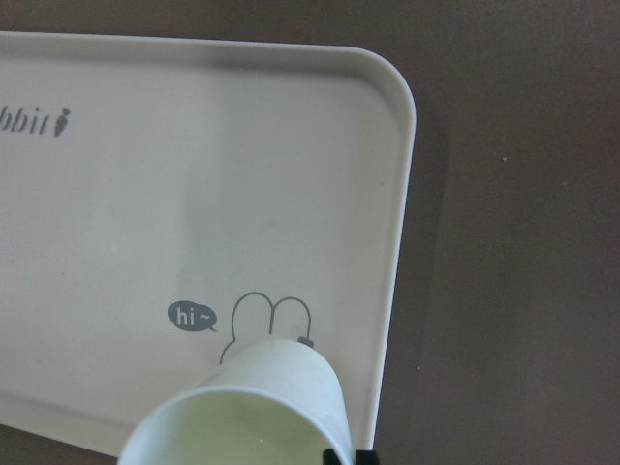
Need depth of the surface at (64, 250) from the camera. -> ~10.1 inches
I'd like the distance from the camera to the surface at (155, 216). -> ~9.6 inches
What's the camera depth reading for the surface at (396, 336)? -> ~8.6 inches
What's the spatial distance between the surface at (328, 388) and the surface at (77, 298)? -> ~6.2 inches
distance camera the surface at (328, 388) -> ~7.6 inches
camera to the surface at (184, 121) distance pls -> ~9.3 inches
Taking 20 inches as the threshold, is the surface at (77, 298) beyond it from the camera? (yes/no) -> No
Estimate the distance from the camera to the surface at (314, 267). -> ~8.9 inches
